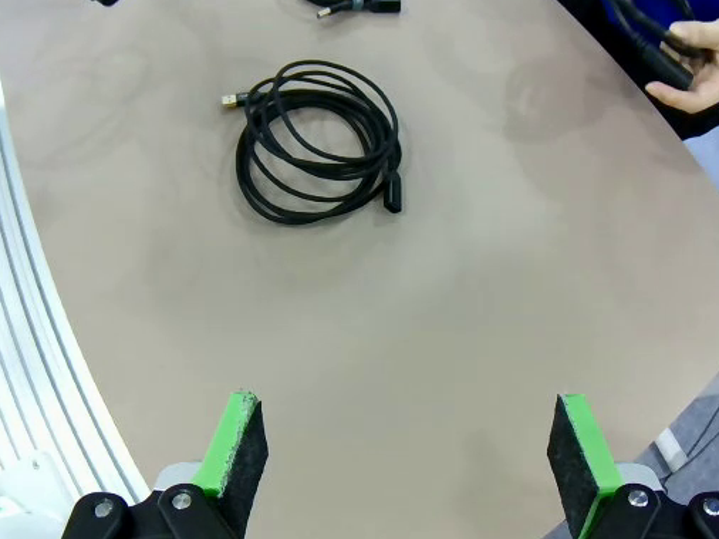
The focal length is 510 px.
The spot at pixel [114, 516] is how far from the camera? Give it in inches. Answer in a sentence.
The spot at pixel [114, 516] appears at a camera distance of 3.2 in.
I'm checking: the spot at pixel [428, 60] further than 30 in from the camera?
no
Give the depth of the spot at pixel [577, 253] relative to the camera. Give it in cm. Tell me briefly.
The spot at pixel [577, 253] sits 41.5 cm from the camera.
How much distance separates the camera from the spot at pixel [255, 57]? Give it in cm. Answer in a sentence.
Seen from the camera, the spot at pixel [255, 57] lies at a depth of 46.3 cm.
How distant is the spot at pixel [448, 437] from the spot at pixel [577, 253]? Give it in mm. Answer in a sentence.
The straight-line distance between the spot at pixel [577, 253] and the spot at pixel [448, 437] is 192 mm.
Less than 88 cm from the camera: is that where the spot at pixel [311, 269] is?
yes
